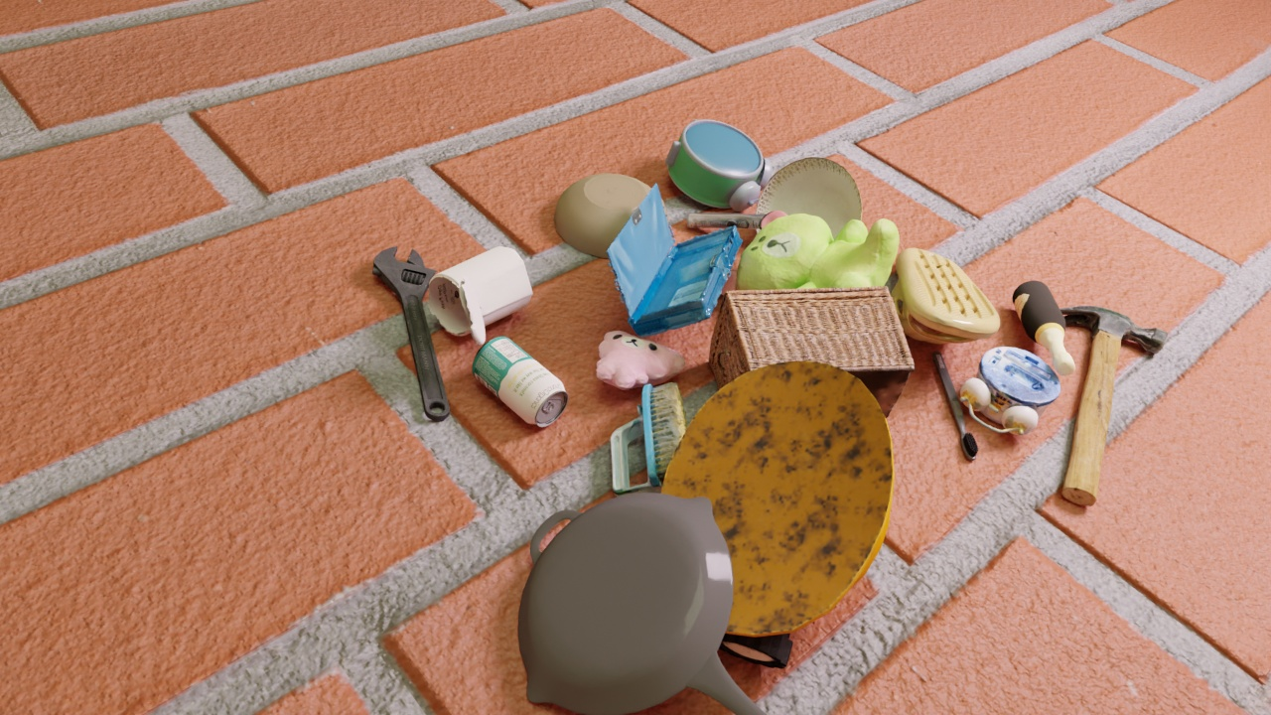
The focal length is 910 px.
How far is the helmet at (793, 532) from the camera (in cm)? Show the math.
Opposite edges: (778, 363), (778, 666)
Physical span across the view: about 26.8 cm
Apparent span = 666 - 363 = 303 px
Depth = focal length * physical span / apparent span = 910 * 26.8 / 303 = 80.5 cm
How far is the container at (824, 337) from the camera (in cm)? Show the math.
Opposite edges: (714, 325), (914, 361)
Physical span across the view: about 21.8 cm
Apparent span = sqrt((914 - 714)^2 + (361 - 325)^2) = 203 px
Depth = focal length * physical span / apparent span = 910 * 21.8 / 203 = 97.7 cm
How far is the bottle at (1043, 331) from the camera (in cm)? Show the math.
Opposite edges: (1021, 283), (1072, 373)
Physical span across the view: about 12.2 cm
Apparent span = sqrt((1072 - 1021)^2 + (373 - 283)^2) = 103 px
Depth = focal length * physical span / apparent span = 910 * 12.2 / 103 = 107.8 cm
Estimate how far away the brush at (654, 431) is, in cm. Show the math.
Opposite edges: (672, 382), (620, 494)
Physical span across the view: about 12.4 cm
Apparent span = sqrt((672 - 620)^2 + (494 - 382)^2) = 123 px
Depth = focal length * physical span / apparent span = 910 * 12.4 / 123 = 91.7 cm
